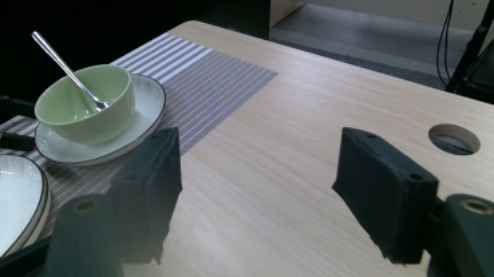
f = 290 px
From where the picture was taken, the white plate @ (63, 151) is about 38.2 centimetres away.
The true width of the green bowl is 11.3 centimetres.
The camera is separated from the metal spoon by 41.4 centimetres.
